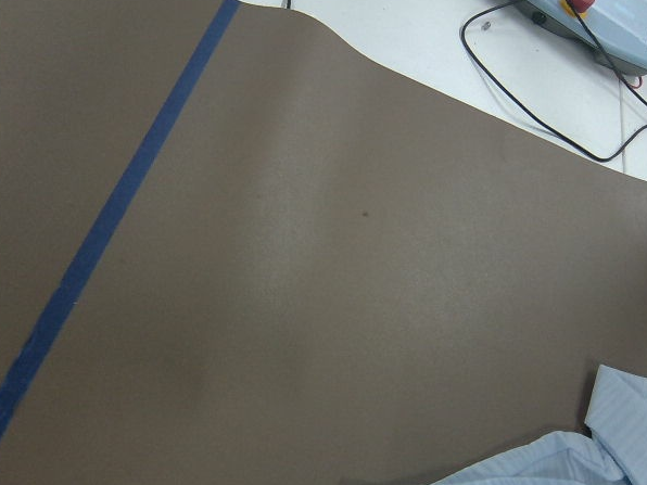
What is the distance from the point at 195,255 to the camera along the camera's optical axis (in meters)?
0.25

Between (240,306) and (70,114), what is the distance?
13.2 cm

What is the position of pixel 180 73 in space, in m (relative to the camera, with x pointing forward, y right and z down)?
(0.290, -0.081, -0.096)

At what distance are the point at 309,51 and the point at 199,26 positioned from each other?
6.9 cm

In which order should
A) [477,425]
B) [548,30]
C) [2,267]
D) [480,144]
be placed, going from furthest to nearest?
[548,30] > [480,144] > [477,425] > [2,267]

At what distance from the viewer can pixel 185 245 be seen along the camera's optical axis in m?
0.25

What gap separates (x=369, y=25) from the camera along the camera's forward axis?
1.683 feet

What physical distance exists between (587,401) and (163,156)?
0.877ft

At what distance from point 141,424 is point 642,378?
27.4cm

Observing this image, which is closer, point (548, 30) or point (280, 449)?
point (280, 449)

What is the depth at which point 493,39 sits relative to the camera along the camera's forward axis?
0.56 metres

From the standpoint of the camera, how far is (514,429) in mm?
257

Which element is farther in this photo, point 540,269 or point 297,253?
point 540,269

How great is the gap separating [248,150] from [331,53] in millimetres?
100

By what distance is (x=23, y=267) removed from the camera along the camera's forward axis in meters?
0.22

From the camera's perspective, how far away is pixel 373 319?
260 millimetres

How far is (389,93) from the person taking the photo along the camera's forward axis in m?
0.33

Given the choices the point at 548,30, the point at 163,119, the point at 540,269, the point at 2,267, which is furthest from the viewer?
the point at 548,30

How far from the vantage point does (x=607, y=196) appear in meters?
0.35

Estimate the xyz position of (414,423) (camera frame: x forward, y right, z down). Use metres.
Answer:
(0.243, 0.044, 0.088)

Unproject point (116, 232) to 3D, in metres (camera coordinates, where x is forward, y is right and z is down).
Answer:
(0.240, -0.098, -0.005)

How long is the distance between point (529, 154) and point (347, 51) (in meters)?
0.14

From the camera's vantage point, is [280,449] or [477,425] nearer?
[280,449]
